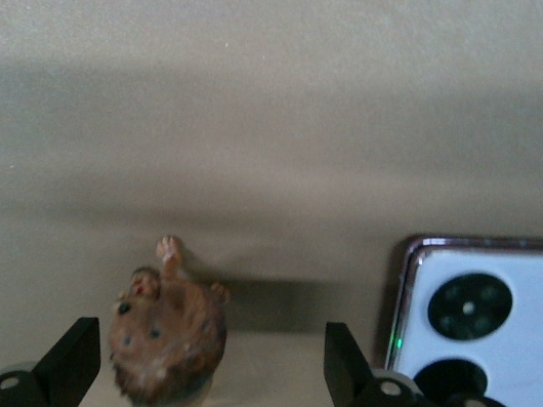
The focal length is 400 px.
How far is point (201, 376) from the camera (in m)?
0.122
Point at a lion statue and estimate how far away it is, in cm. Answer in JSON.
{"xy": [166, 340], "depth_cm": 12.0}
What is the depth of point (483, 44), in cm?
13.2
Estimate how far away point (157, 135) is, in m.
0.148
